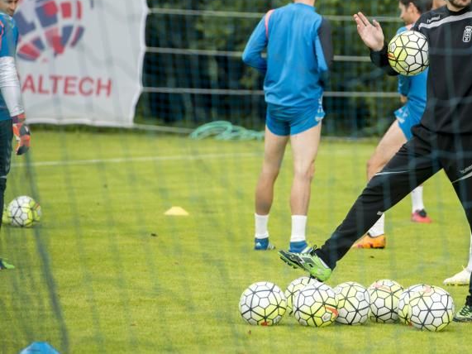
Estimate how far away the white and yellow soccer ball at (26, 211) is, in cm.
1840.6
